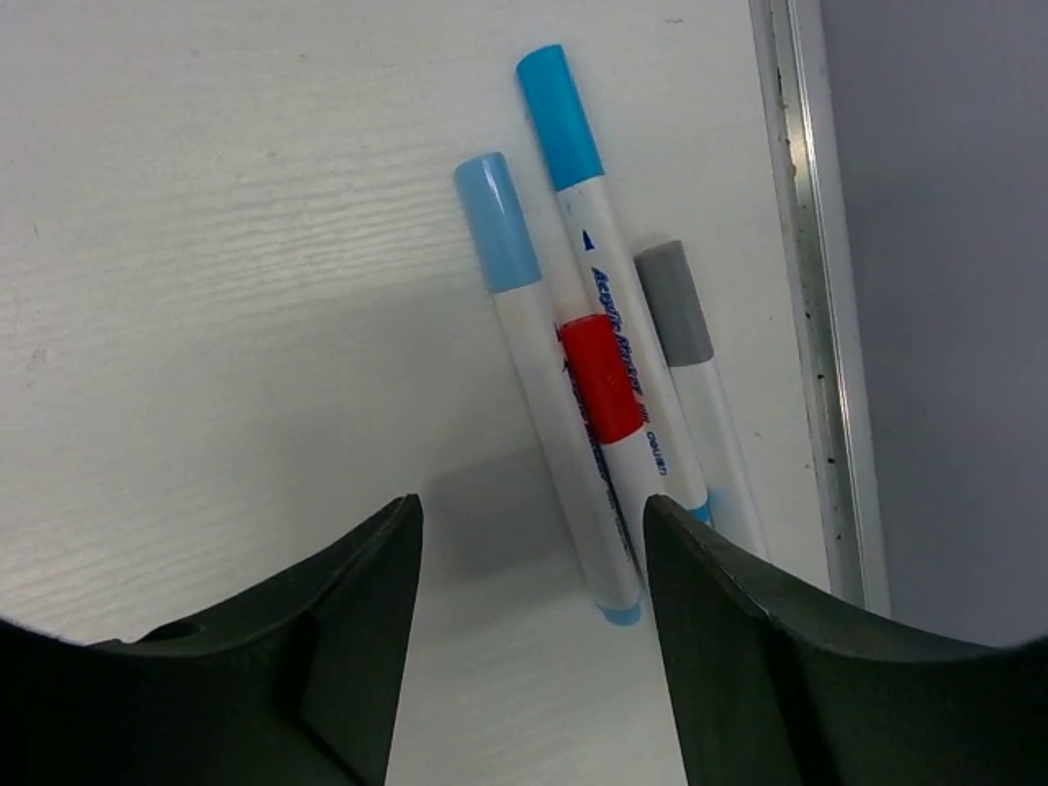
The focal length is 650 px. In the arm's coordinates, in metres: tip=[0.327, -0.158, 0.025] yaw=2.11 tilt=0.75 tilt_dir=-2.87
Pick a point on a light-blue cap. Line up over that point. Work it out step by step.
Light-blue cap: at (544, 72)
Where the gripper would land: (517, 464)
Gap right in the picture ≈ 0.005 m
Gap up in the picture ≈ 0.092 m
Picture right, in the arm's axes = (cos(yaw), sin(yaw)) = (cos(2.11), sin(2.11)) = (-0.513, 0.858)
Picture up, in the arm's axes = (-sin(yaw), cos(yaw)) = (-0.858, -0.513)
Move = gap right · picture right + gap up · picture up = 0.005 · (-0.513, 0.858) + 0.092 · (-0.858, -0.513) = (-0.082, -0.043) m
New position = tip + move = (0.327, -0.158) + (-0.082, -0.043) = (0.245, -0.201) m
Distance to move = √((-0.082)² + (-0.043)²) = 0.093 m
Lined up to begin with (within 0.02 m)? 0.093 ≥ 0.02, so no
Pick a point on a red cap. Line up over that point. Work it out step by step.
Red cap: at (595, 359)
Where the gripper would land: (517, 464)
Gap right in the picture ≈ 0.017 m
Gap up in the picture ≈ 0.027 m
Picture right, in the arm's axes = (cos(yaw), sin(yaw)) = (cos(2.11), sin(2.11)) = (-0.513, 0.858)
Picture up, in the arm's axes = (-sin(yaw), cos(yaw)) = (-0.858, -0.513)
Move = gap right · picture right + gap up · picture up = 0.017 · (-0.513, 0.858) + 0.027 · (-0.858, -0.513) = (-0.032, 0.001) m
New position = tip + move = (0.327, -0.158) + (-0.032, 0.001) = (0.295, -0.157) m
Distance to move = √((-0.032)² + 0.001²) = 0.032 m
Lined up to begin with (within 0.02 m)? 0.032 ≥ 0.02, so no
